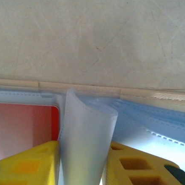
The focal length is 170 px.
Q: To aim at the red credit card at x=24, y=122, must I shift up or down in what my camera sees? Tell me briefly.
A: Up from the camera's view.
Q: Let me know the depth of the red credit card at x=24, y=122. A rough figure will do. Answer in a sentence.
A: The camera is 0.09 m from the red credit card at x=24, y=122.
Q: Horizontal alignment with the red credit card at x=24, y=122 requires moving which way, left or right? Tell me briefly.
A: My answer: left.
